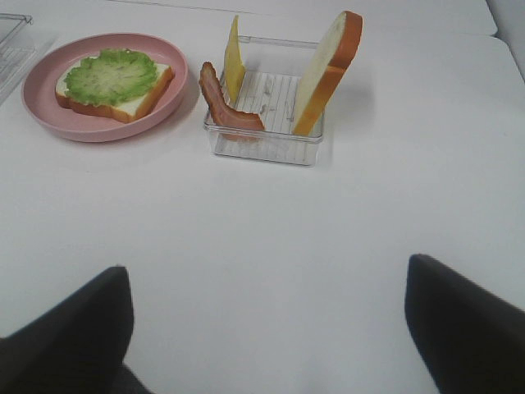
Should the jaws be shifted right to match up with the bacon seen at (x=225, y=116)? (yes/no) no
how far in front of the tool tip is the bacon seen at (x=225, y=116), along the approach 36.1cm.
